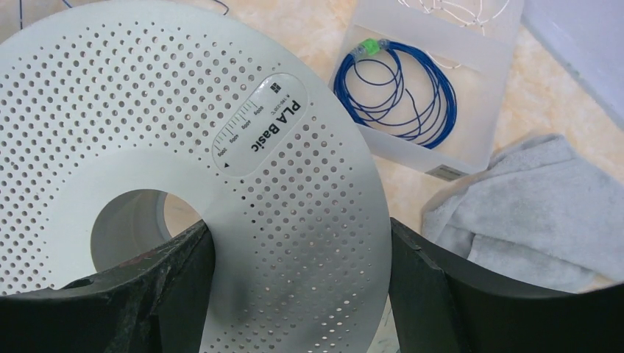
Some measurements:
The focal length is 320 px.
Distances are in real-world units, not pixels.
**What's the spatial distance between the spot at pixel (282, 129) and the spot at pixel (120, 234)? No need to be exact.**
95 millimeters.

**Depth difference? the spot at pixel (120, 234) vs. the spot at pixel (282, 129). No need to be exact.**
28 millimeters.

**nearer the camera? the spot at pixel (366, 135) or the spot at pixel (317, 262)**
The spot at pixel (317, 262).

**What's the camera depth reading for the spot at pixel (256, 177)? No need to be exact.**
123 millimeters.

**60 millimeters — is the spot at pixel (70, 152) closer than that to the camera?**
No.

**Give me the range from the camera to the spot at pixel (538, 193). No need to be exact.**
314 millimeters.

